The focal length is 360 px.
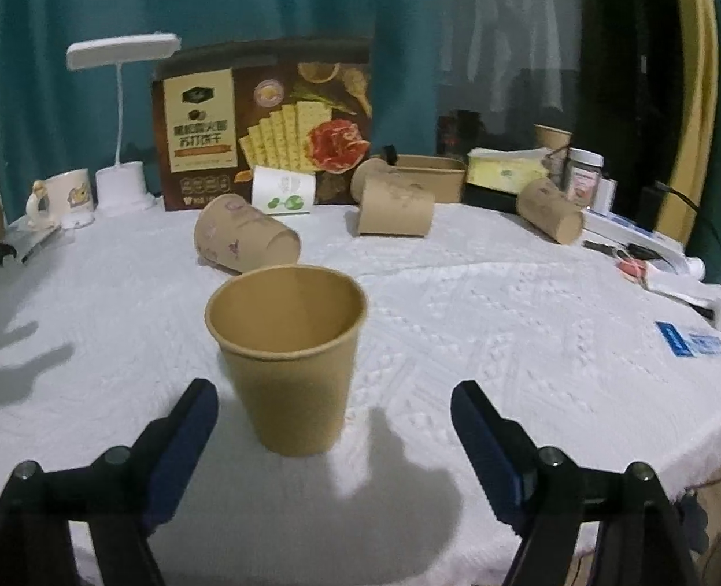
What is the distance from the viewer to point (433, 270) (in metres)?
0.345

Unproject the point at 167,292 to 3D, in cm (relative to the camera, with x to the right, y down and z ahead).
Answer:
(-17.8, 0.0, 29.4)

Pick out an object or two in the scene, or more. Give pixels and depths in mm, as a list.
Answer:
- white desk lamp (122,186): 487 mm
- white textured tablecloth (529,339): 255 mm
- plain brown paper cup (289,362): 125 mm
- cracker box (263,122): 448 mm
- printed brown cup (243,241): 289 mm
- cream mug (64,197): 426 mm

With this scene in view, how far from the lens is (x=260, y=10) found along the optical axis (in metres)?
0.441

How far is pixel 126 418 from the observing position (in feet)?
0.560

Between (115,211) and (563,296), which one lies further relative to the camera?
(115,211)

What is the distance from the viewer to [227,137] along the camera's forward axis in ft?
1.482

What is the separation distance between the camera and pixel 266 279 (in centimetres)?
17.2

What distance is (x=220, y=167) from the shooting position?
474 mm

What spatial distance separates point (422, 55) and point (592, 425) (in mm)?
560

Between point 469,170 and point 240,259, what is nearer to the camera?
point 240,259

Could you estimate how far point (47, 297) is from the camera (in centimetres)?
26.5

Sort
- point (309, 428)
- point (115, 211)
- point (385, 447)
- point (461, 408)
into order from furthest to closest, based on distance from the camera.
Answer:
1. point (115, 211)
2. point (385, 447)
3. point (309, 428)
4. point (461, 408)

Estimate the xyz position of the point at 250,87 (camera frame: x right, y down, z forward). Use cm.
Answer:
(-14.9, -28.8, 41.8)

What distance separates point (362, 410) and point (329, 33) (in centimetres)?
60.1

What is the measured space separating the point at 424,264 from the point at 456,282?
4.6 cm

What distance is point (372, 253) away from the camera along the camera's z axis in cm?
37.7

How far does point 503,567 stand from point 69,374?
0.297 metres
